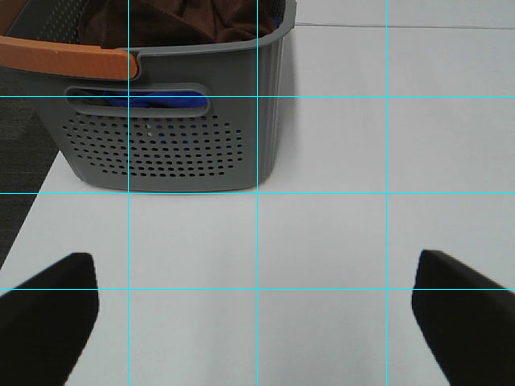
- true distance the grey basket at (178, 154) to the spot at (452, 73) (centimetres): 44.0
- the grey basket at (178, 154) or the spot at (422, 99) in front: grey basket at (178, 154)
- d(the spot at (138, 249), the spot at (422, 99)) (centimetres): 42.4
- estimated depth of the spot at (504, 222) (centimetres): 42.4
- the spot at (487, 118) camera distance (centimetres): 53.1
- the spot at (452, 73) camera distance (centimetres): 59.5
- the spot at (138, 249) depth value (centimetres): 40.9
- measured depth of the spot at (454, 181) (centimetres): 46.1
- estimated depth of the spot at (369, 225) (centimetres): 42.4
